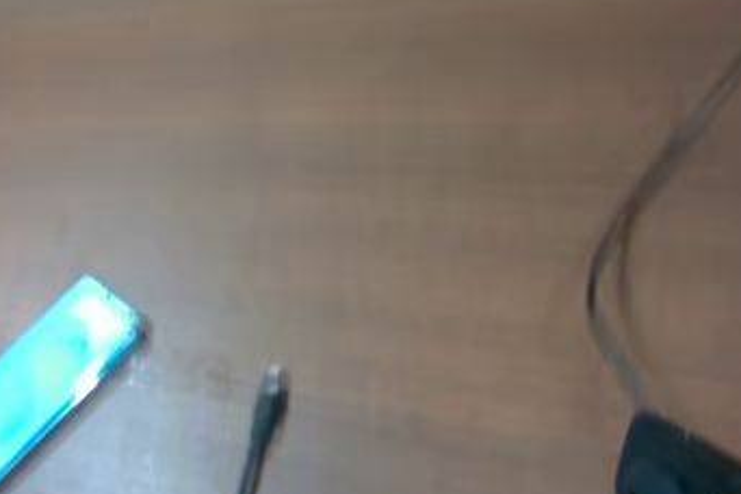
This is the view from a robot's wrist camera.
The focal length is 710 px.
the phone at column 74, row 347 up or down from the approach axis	down
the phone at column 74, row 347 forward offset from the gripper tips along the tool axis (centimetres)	28
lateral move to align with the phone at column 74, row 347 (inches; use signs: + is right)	-5
